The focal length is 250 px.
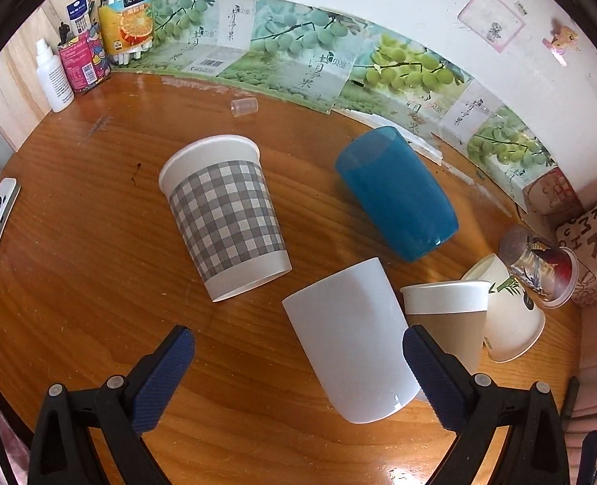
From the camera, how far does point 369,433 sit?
0.145 metres

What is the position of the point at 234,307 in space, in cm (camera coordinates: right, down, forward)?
(-4.4, 4.5, 16.4)

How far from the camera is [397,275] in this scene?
0.199 meters

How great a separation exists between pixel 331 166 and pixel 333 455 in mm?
246

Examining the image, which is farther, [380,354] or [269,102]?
[269,102]

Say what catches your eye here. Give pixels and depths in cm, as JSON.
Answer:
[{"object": "grey-checked white paper cup", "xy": [225, 216], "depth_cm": 12.4}, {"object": "brown-sleeved white paper cup", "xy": [451, 322], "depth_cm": 12.5}, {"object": "plain white plastic cup", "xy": [351, 342], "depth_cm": 12.1}, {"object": "translucent blue plastic tumbler", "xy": [398, 191], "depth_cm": 17.1}, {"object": "glossy brown wooden desk", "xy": [92, 293], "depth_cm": 14.2}]

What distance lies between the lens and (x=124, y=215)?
6.73 inches

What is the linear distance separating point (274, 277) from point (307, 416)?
4.00 inches

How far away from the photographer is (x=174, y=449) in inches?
4.48

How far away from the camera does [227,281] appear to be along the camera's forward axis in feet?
0.403

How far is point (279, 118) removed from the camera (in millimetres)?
242

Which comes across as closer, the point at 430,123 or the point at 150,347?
the point at 150,347

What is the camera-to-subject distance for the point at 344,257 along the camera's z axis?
195 mm

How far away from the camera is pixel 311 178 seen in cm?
21.8

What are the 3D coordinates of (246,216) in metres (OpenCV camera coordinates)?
(-0.027, -0.014, 0.128)

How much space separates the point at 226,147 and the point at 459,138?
1.181 feet

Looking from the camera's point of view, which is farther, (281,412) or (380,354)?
(281,412)

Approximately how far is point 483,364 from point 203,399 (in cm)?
26.1
